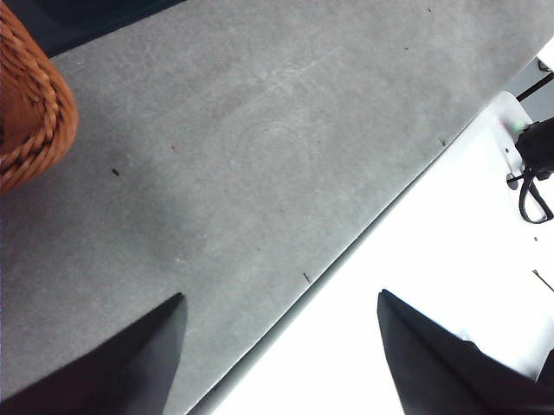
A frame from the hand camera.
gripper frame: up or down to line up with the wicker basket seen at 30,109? up
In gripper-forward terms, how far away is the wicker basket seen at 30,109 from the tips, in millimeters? 103 millimeters
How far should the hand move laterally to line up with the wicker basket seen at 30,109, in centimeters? 13.1 centimeters left
